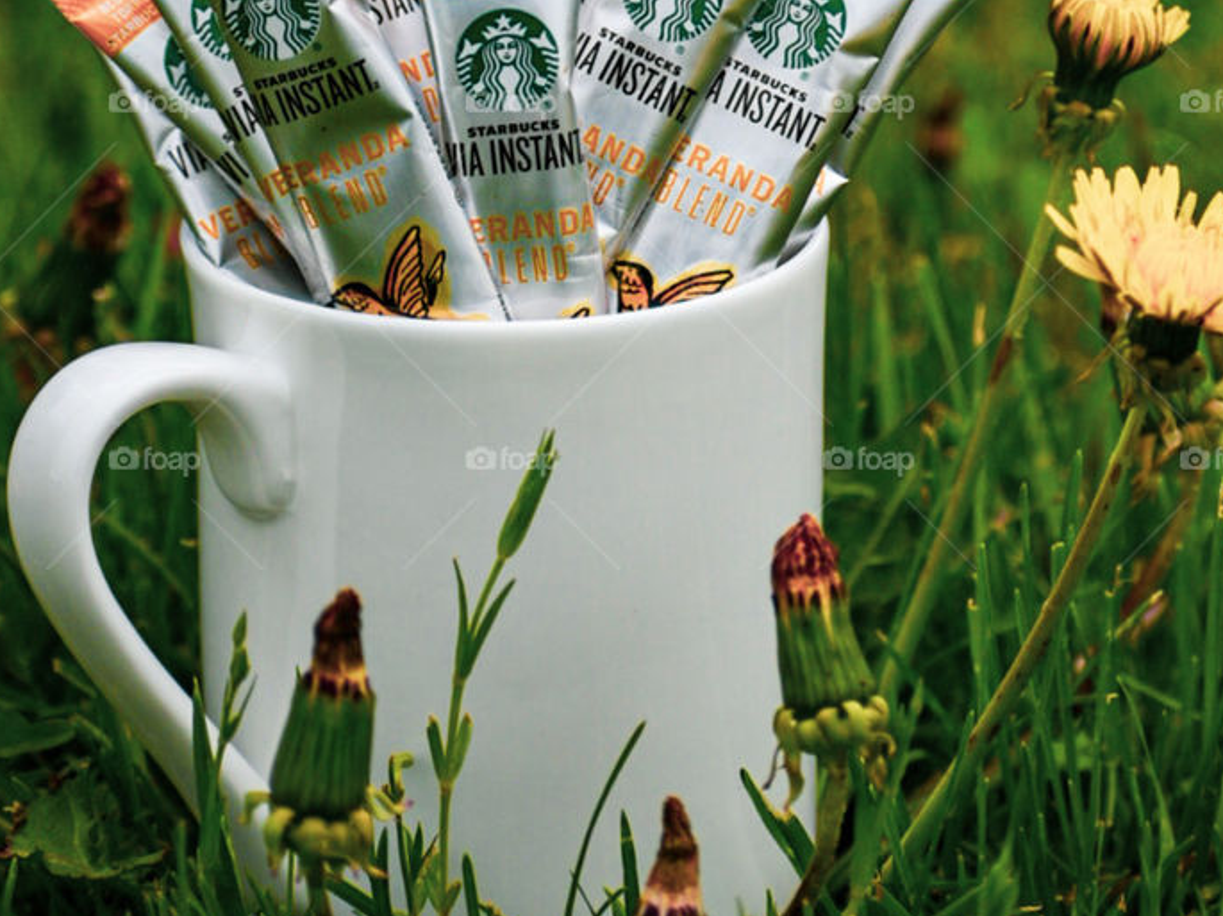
camera range to the coffee stick packet seen at (318, 70): 47cm
estimated depth of the spot at pixel (231, 420): 48cm
the white ceramic mug seen at (441, 493) / the spot at pixel (231, 420) distance: 3cm
camera range gap the flower stem seen at (972, 441) over the dandelion bud seen at (822, 659): 9cm
estimated 3D distance, the dandelion bud seen at (822, 659) to the coffee stick packet seen at (318, 70): 10cm
depth to the white ceramic mug: 48cm
